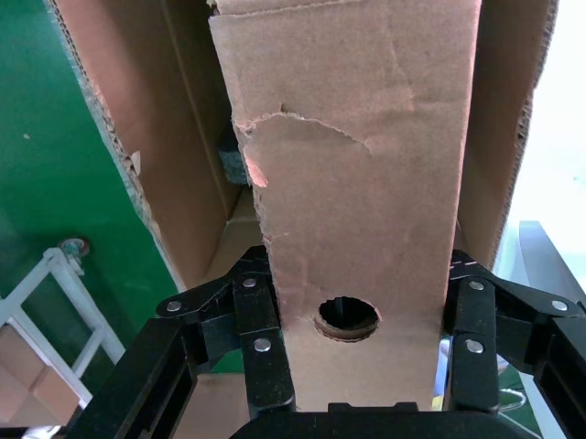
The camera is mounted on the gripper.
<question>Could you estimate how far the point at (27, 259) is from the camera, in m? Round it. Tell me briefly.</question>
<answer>The estimated depth of the point at (27, 259) from the camera is 1.60 m.</answer>
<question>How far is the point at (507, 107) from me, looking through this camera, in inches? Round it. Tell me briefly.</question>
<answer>Relative to the camera, the point at (507, 107) sits at a depth of 11 in.</answer>
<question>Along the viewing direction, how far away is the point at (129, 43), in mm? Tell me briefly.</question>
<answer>In this image, the depth of the point at (129, 43) is roughly 307 mm.</answer>
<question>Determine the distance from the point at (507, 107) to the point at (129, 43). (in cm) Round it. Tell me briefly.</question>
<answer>As the crow flies, the point at (507, 107) to the point at (129, 43) is 28 cm.</answer>
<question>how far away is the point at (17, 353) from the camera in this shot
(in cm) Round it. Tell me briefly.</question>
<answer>From the lens, the point at (17, 353) is about 121 cm away.</answer>
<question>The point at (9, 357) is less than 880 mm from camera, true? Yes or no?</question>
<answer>no</answer>
